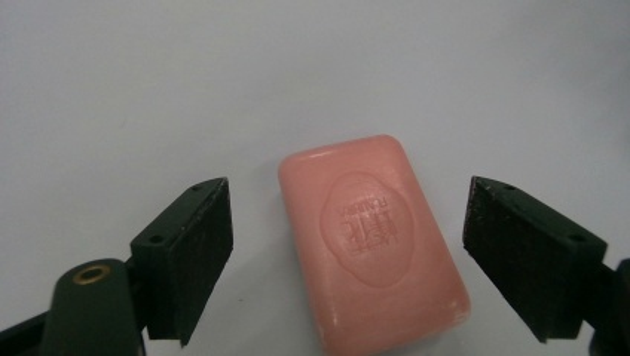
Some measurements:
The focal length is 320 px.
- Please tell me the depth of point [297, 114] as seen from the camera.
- 17.1 cm
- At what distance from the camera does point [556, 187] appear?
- 15.1 cm
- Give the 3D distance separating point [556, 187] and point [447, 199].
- 5.3 cm
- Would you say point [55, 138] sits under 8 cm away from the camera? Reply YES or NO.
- NO
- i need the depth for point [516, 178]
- 15.4 cm
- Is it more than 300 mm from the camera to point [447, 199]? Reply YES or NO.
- NO
